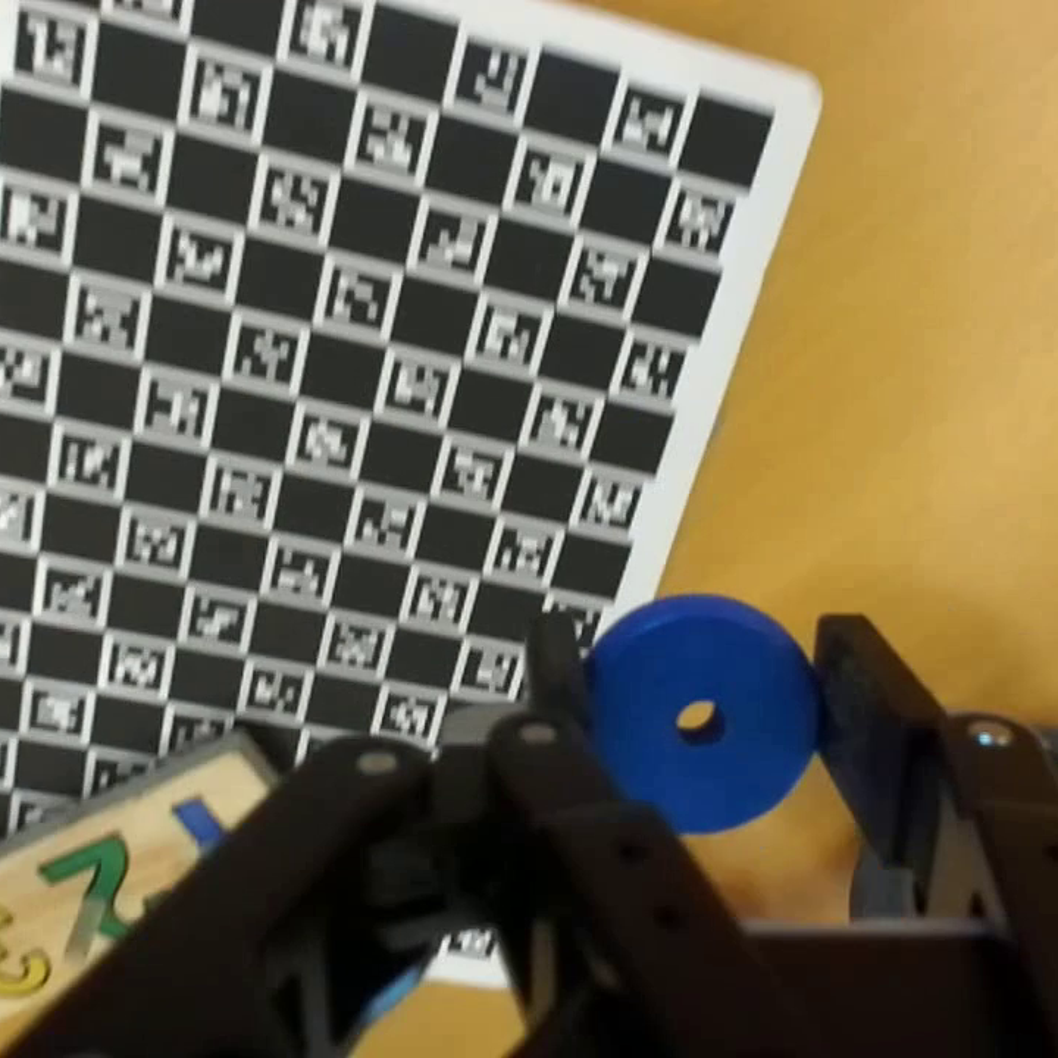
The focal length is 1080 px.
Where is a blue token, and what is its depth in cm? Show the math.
Position in the image: (698, 748)
Edge pixels: (645, 603), (762, 814)
Apparent span = √((762 − 645)² + (814 − 603)²) = 241 px
Actual span ≈ 3.7 cm
Distance from the camera = focal length × actual span / apparent span = 1080 × 3.7 / 241 = 16.6 cm
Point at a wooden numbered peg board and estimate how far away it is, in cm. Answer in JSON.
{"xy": [2, 942], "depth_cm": 32.7}
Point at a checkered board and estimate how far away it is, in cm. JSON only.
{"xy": [354, 368], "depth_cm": 28.4}
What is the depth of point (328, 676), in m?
0.317
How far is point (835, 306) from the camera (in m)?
0.311
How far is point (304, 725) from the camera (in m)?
0.322
